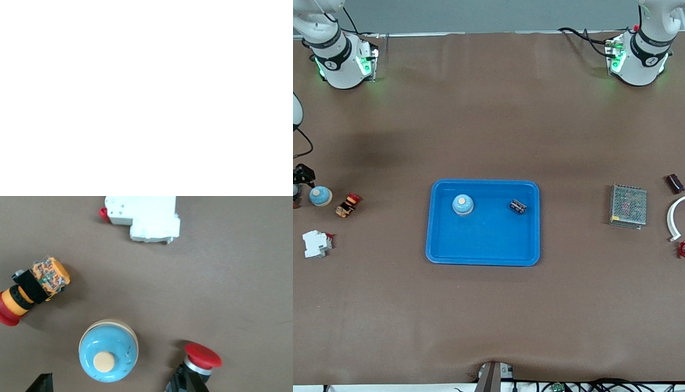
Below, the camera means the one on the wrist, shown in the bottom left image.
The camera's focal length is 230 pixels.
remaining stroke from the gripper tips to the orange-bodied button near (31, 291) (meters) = 0.060
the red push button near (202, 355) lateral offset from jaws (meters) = right 0.077
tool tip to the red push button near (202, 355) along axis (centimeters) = 5.4
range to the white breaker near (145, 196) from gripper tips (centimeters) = 15.2
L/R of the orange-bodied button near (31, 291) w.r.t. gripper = left
